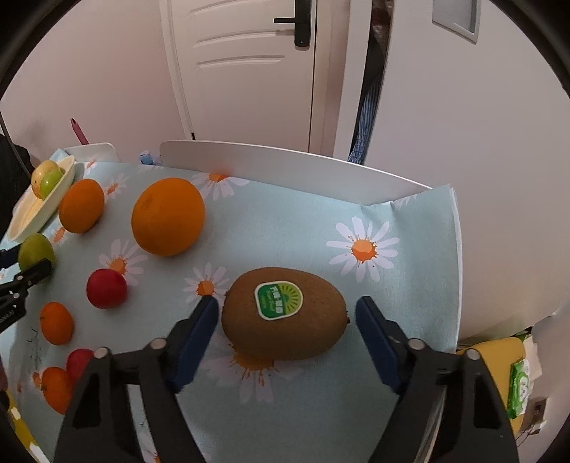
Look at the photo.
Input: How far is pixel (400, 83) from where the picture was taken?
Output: Roughly 0.132 m from the viewpoint.
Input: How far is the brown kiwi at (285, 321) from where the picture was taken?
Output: Roughly 0.089 m from the viewpoint.
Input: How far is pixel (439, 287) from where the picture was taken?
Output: Roughly 0.090 m from the viewpoint.
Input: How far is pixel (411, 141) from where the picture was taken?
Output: Roughly 0.174 m from the viewpoint.
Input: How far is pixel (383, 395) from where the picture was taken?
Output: Roughly 0.090 m from the viewpoint.
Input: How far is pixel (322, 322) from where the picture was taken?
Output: Roughly 0.091 m from the viewpoint.
